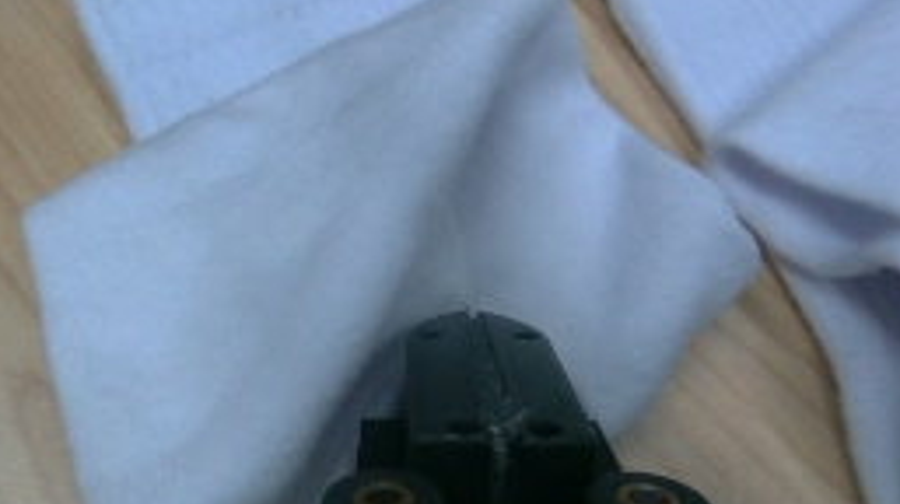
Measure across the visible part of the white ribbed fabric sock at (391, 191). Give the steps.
Physical size ≈ 8.9 cm
Endpoints: (49, 349), (596, 97)
Size in pixels = √((596 − 49)² + (349 − 97)²) = 602 px
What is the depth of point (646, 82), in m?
0.14
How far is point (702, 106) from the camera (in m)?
0.13
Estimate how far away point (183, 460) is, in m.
0.09
